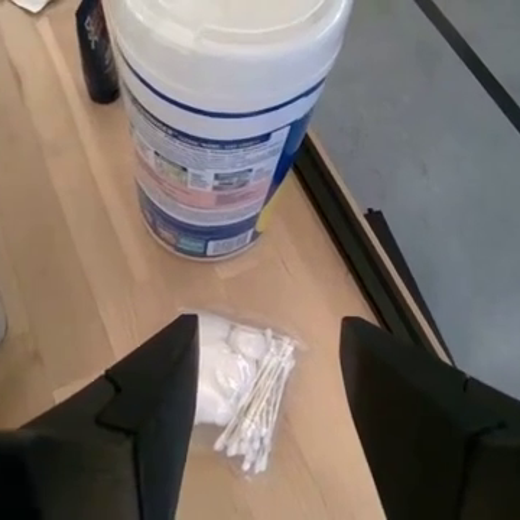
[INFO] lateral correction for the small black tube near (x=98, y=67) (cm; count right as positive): -11.7
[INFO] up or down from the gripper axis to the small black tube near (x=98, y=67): up
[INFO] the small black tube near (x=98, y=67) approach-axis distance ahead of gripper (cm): 31.2
